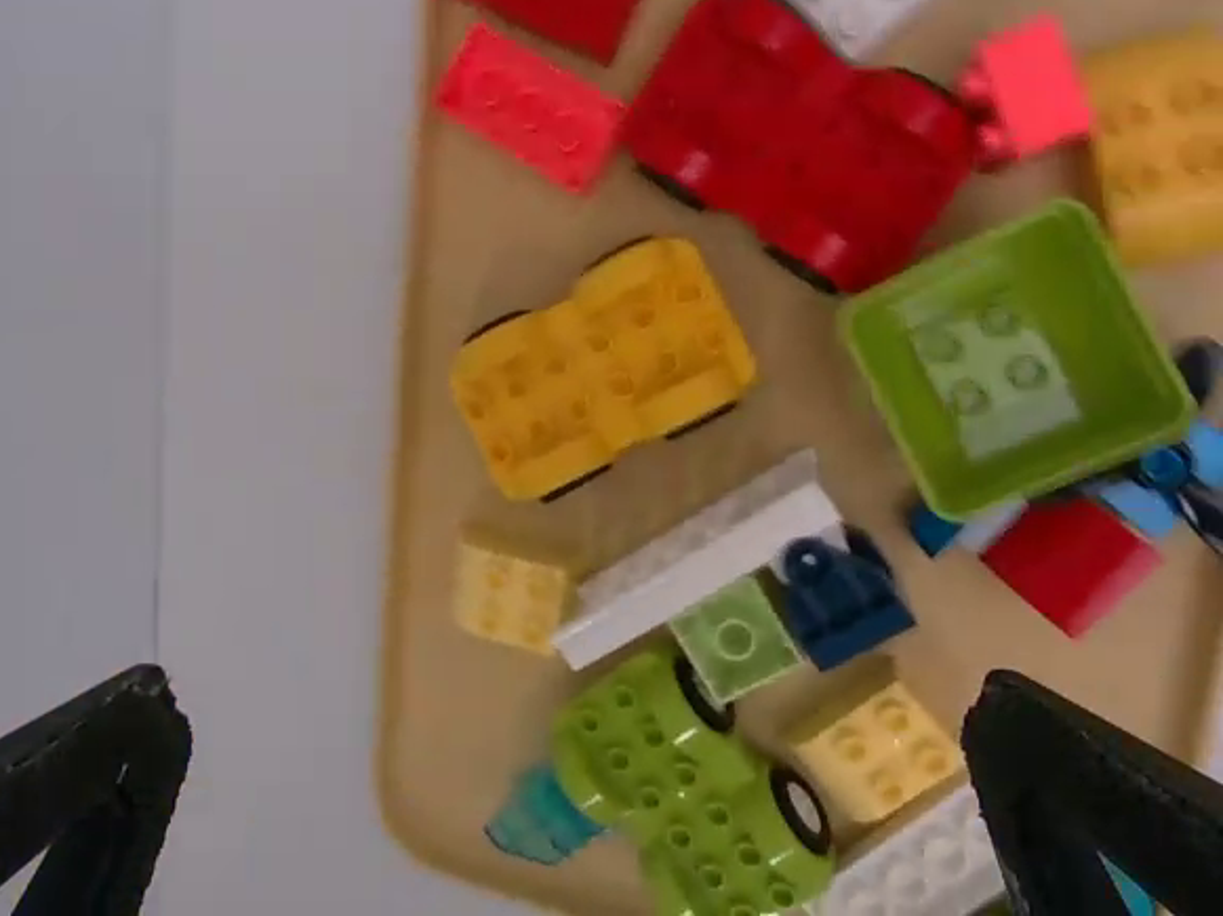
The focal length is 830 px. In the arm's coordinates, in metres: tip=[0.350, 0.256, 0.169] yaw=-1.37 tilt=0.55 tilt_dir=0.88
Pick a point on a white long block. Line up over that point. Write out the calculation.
White long block: at (697, 556)
Where the gripper would land: (759, 520)
Error right in the image ≈ -0.018 m
Error up in the image ≈ -0.012 m
Image right, in the arm's axes = (cos(yaw), sin(yaw)) = (cos(-1.37), sin(-1.37)) = (0.199, -0.980)
Image up, in the arm's axes = (-sin(yaw), cos(yaw)) = (0.980, 0.199)
Move = error right * image right + error up * image up = -0.018 * (0.199, -0.980) + (-0.012) * (0.980, 0.199) = (-0.015, 0.015) m
New position = tip + move = (0.350, 0.256) + (-0.015, 0.015) = (0.335, 0.271) m
Distance to move = sqrt((-0.015)^2 + 0.015^2) = 0.021 m
Lined up already (within 0.02 m)? 0.021 >= 0.02, so no
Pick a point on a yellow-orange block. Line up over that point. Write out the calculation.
Yellow-orange block: at (1160, 140)
Where the gripper would land: (759, 520)
Error right in the image ≈ 0.103 m
Error up in the image ≈ 0.103 m
Image right, in the arm's axes = (cos(yaw), sin(yaw)) = (cos(-1.37), sin(-1.37)) = (0.199, -0.980)
Image up, in the arm's axes = (-sin(yaw), cos(yaw)) = (0.980, 0.199)
Move = error right * image right + error up * image up = 0.103 * (0.199, -0.980) + 0.103 * (0.980, 0.199) = (0.121, -0.080) m
New position = tip + move = (0.350, 0.256) + (0.121, -0.080) = (0.471, 0.176) m
Distance to move = sqrt(0.121^2 + (-0.080)^2) = 0.145 m
Lined up already (within 0.02 m)? 0.145 >= 0.02, so no
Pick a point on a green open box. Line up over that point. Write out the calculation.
Green open box: at (1013, 356)
Where the gripper would land: (759, 520)
Error right in the image ≈ 0.067 m
Error up in the image ≈ 0.045 m
Image right, in the arm's axes = (cos(yaw), sin(yaw)) = (cos(-1.37), sin(-1.37)) = (0.199, -0.980)
Image up, in the arm's axes = (-sin(yaw), cos(yaw)) = (0.980, 0.199)
Move = error right * image right + error up * image up = 0.067 * (0.199, -0.980) + 0.045 * (0.980, 0.199) = (0.057, -0.057) m
New position = tip + move = (0.350, 0.256) + (0.057, -0.057) = (0.407, 0.199) m
Distance to move = sqrt(0.057^2 + (-0.057)^2) = 0.081 m
Lined up already (within 0.02 m)? 0.081 >= 0.02, so no
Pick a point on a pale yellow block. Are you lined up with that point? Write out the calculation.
Pale yellow block: at (510, 590)
Where the gripper would land: (759, 520)
Error right in the image ≈ -0.088 m
Error up in the image ≈ -0.032 m
Image right, in the arm's axes = (cos(yaw), sin(yaw)) = (cos(-1.37), sin(-1.37)) = (0.199, -0.980)
Image up, in the arm's axes = (-sin(yaw), cos(yaw)) = (0.980, 0.199)
Move = error right * image right + error up * image up = -0.088 * (0.199, -0.980) + (-0.032) * (0.980, 0.199) = (-0.049, 0.080) m
New position = tip + move = (0.350, 0.256) + (-0.049, 0.080) = (0.301, 0.336) m
Distance to move = sqrt((-0.049)^2 + 0.080^2) = 0.094 m
Lined up (within 0.02 m)? 0.094 >= 0.02, so no
